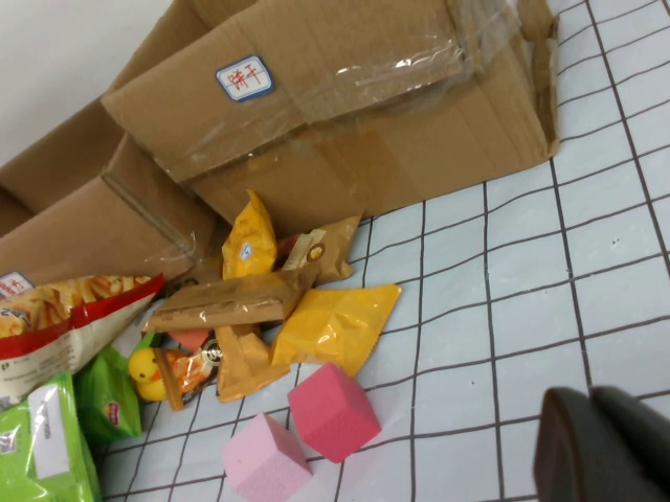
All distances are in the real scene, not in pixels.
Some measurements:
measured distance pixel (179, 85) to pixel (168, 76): 0.009 m
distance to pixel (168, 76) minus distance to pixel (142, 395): -0.092 m
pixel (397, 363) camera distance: 0.399 m
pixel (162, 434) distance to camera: 0.490 m
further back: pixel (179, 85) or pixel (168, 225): Pixel (168, 225)
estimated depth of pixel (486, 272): 0.404 m
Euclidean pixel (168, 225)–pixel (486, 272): 0.248 m
